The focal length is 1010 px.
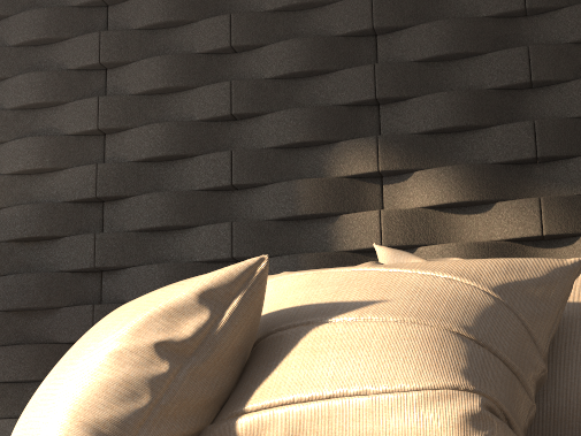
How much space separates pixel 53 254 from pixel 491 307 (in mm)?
1612

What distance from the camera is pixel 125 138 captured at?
287cm

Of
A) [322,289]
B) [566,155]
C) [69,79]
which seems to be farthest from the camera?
[69,79]

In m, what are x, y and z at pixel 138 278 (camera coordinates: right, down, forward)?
(-0.41, 0.17, 2.75)

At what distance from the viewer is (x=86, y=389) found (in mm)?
1509

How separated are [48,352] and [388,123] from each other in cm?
111

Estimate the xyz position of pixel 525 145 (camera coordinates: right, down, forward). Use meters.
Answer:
(0.59, -0.18, 2.53)

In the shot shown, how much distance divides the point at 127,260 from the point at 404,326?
140cm

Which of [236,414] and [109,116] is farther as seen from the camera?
[109,116]

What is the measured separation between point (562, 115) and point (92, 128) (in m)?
1.29

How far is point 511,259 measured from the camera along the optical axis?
67.0 inches

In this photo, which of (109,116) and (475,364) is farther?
(109,116)

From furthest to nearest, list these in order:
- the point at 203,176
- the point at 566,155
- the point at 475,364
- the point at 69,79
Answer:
the point at 69,79 > the point at 203,176 > the point at 566,155 > the point at 475,364

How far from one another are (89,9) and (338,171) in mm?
937

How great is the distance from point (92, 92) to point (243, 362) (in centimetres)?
154

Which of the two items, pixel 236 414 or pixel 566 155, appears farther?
pixel 566 155

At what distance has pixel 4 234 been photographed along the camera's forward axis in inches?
114

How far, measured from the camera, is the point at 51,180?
2912mm

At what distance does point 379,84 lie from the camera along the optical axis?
2.67 meters

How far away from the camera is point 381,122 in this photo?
8.83 feet

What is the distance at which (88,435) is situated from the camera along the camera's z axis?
146 centimetres

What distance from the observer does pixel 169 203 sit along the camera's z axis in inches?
108

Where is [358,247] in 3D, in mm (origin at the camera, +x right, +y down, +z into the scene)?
(174, 77, 2598)
